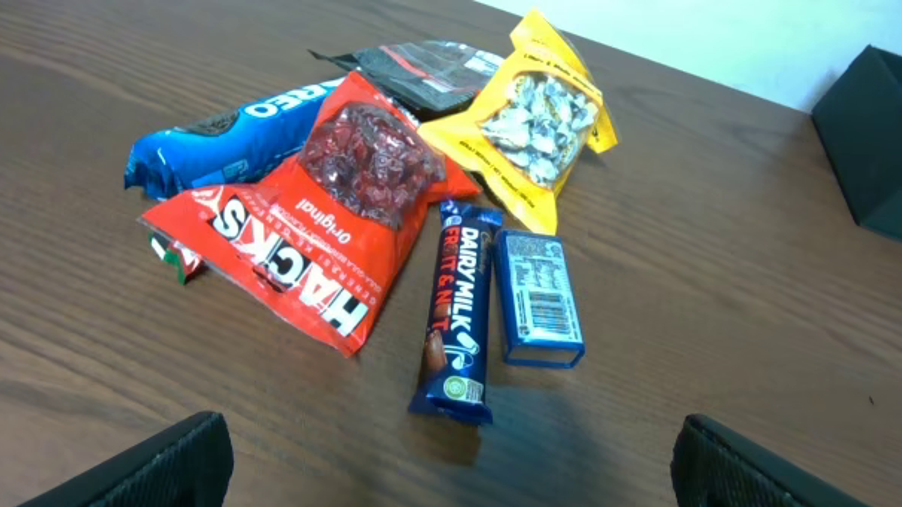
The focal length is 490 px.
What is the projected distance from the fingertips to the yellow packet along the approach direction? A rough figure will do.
24 cm
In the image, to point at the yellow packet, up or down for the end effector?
Up
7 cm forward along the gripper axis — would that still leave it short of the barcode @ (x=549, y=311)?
Yes
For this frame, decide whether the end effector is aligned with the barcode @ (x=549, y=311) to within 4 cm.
No
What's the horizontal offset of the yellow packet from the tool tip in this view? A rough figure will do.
Right by 4 cm
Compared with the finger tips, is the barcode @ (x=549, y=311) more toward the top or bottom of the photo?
Top
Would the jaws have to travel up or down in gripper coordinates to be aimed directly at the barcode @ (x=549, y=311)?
Down
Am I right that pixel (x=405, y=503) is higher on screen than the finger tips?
No
